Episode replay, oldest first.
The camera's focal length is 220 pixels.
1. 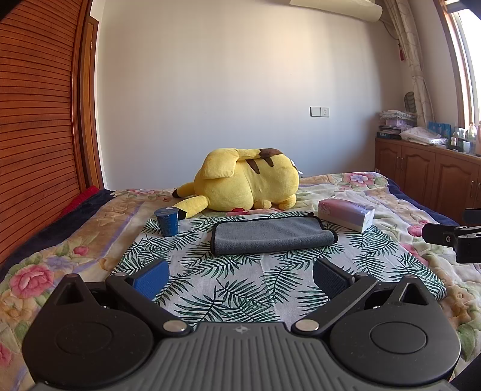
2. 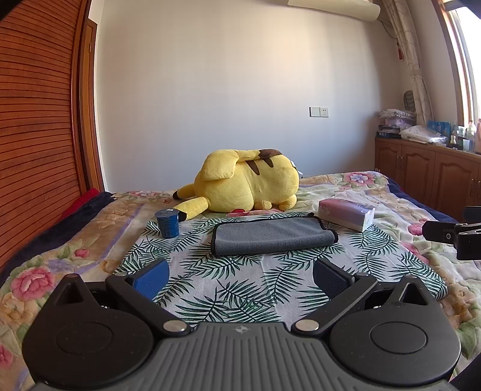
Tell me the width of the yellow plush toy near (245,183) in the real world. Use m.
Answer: 0.215
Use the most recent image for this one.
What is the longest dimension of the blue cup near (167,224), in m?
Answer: 0.078
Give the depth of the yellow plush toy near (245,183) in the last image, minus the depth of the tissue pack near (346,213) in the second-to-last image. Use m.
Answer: 0.209
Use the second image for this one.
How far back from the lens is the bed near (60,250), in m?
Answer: 0.447
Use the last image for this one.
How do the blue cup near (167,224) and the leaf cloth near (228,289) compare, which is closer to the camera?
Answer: leaf cloth
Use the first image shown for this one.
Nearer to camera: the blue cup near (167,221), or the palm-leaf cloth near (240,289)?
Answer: palm-leaf cloth
